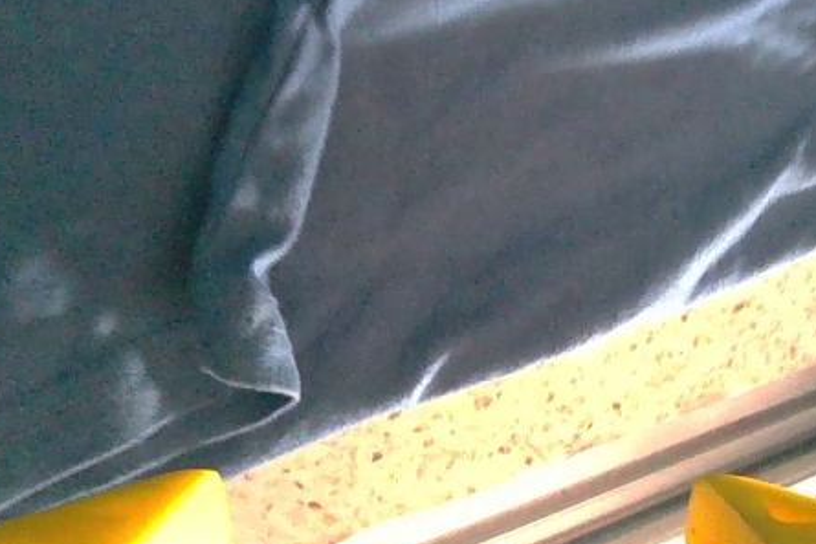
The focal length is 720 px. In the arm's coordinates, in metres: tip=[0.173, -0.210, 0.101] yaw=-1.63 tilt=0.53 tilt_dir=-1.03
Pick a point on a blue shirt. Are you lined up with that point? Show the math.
Blue shirt: pixel (464, 176)
Going straight down, the gripper lands at: (298, 330)
Gap right in the image ≈ 0.046 m
Gap up in the image ≈ 0.035 m
Image right, in the arm's axes = (cos(yaw), sin(yaw)) = (cos(-1.63), sin(-1.63)) = (-0.059, -0.998)
Image up, in the arm's axes = (-sin(yaw), cos(yaw)) = (0.998, -0.059)
Move = gap right × image right + gap up × image up = 0.046 × (-0.059, -0.998) + 0.035 × (0.998, -0.059) = (0.032, -0.048) m
Target = tip + move = (0.173, -0.210) + (0.032, -0.048) = (0.205, -0.258) m
Length of the move = √(0.032² + (-0.048)²) = 0.058 m
Lined up (within 0.02 m)? 0.058 ≥ 0.02, so no
